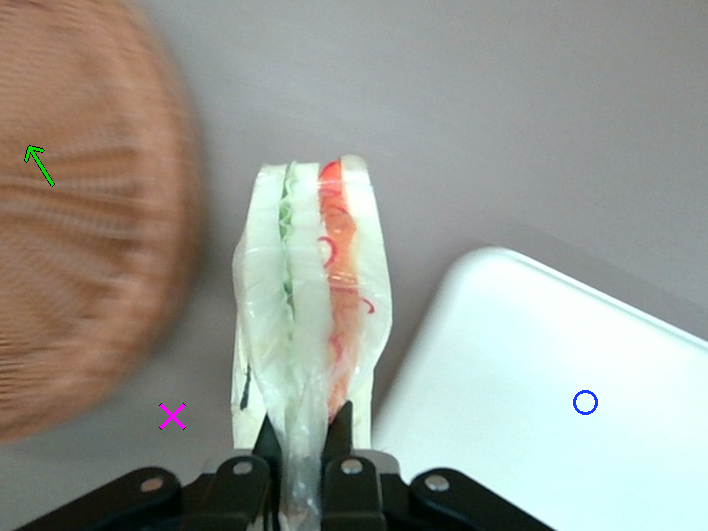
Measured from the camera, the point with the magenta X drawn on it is 341 mm away.
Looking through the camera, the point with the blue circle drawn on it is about 357 mm away.
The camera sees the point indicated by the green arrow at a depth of 296 mm.
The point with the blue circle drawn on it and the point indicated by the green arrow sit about 393 mm from each other.
